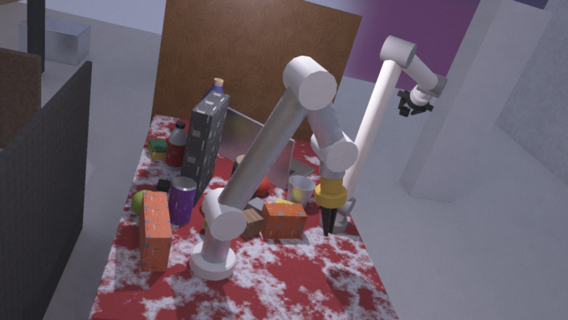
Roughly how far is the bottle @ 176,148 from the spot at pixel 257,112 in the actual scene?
0.52 meters
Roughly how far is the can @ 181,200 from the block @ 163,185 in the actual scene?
0.18 meters
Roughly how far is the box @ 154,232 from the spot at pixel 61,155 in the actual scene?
0.65 meters
